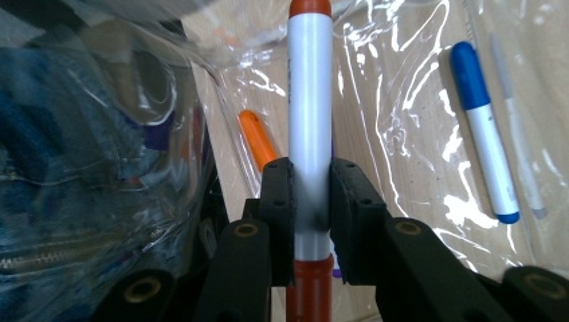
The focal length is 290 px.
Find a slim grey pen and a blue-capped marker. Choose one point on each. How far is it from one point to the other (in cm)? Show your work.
Slim grey pen: at (515, 134), depth ≈ 21.6 cm
Blue-capped marker: at (485, 132), depth ≈ 20.4 cm
Offset across the image ≈ 3.1 cm
Depth offset = 21.6 − 20.4 = 1.2 cm
Total distance = √(offset across the image² + depth offset²) = √(3.1² + 1.2²) = 3.3 cm
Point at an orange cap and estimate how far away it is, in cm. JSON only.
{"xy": [259, 141], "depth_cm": 21.7}
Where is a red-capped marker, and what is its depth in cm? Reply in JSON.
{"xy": [309, 101], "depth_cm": 11.0}
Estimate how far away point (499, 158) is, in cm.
20.6
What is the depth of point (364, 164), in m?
0.225
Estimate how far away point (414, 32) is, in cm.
21.3
